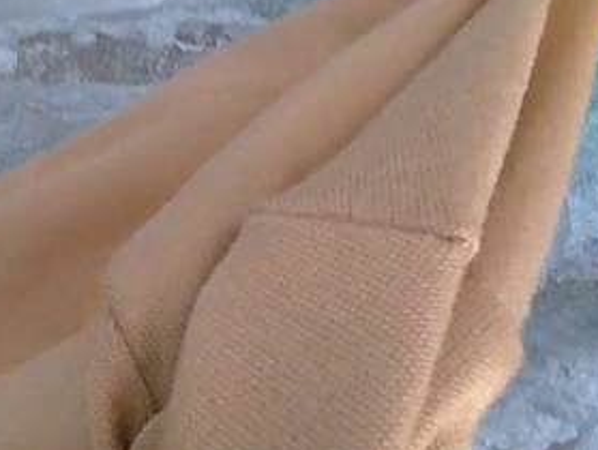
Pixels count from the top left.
Operator: Seen from the camera, which is farther off, the spot at pixel (322,219) or the spot at pixel (148,48)?
Robot: The spot at pixel (148,48)
Operator: The spot at pixel (99,88) is how far from the camera?
Robot: 338mm
Operator: How far off is the spot at pixel (425,234) from whoever took this picture?
Robot: 69mm
Operator: If I'm looking through this camera, how far away is the spot at pixel (474,73)?
Robot: 81mm
Operator: What distance separates the spot at pixel (474,73) from the spot at pixel (148,48)?
Robot: 294mm
Operator: What's the length of the vector from the spot at pixel (369,163) to the spot at pixel (425,234)?
Robot: 9mm
Operator: how far away is the spot at pixel (419,339) from the spot at pixel (322,219)
Robot: 13mm
Operator: From the camera, how far is the spot at pixel (369,163)?
Robot: 74mm
